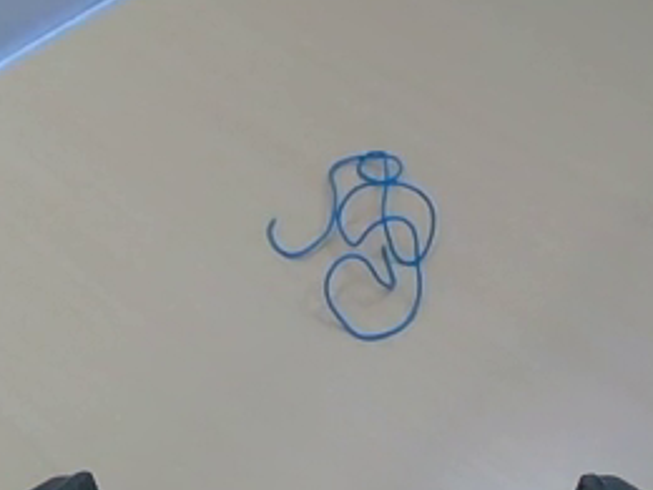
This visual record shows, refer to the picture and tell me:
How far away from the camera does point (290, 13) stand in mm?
602

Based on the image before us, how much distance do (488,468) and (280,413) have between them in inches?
3.62

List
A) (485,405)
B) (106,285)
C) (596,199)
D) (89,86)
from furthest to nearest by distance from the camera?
(89,86) > (596,199) > (106,285) > (485,405)

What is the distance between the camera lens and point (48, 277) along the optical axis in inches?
18.30

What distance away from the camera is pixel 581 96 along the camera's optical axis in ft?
1.856

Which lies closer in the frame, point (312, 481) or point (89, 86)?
point (312, 481)

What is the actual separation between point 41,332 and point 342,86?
220 mm

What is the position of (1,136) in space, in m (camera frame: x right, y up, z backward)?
(-0.166, 0.054, -0.525)

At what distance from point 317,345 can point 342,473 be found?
0.216 ft

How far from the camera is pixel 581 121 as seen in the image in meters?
0.551

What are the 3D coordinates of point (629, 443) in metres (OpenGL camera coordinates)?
(0.132, -0.086, -0.415)

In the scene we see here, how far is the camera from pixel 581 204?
50.8 cm

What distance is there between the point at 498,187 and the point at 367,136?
7.5 cm

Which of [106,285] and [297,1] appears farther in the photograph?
[297,1]

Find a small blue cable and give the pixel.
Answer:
[372,247]

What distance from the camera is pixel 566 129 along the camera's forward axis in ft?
1.791

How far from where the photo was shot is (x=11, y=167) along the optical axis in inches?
20.13

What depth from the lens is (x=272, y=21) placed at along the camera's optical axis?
0.596 meters
